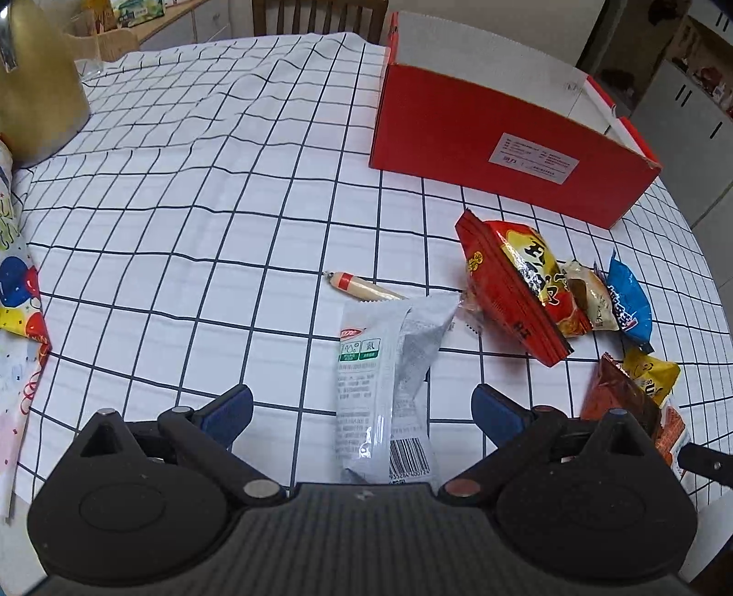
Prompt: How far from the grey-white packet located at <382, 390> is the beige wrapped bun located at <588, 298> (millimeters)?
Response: 179 millimeters or so.

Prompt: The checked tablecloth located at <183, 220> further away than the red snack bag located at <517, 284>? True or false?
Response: True.

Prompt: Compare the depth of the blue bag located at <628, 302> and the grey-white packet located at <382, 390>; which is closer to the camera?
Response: The grey-white packet, I think.

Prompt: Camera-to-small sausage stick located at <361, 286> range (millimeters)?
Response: 229 millimeters from the camera.

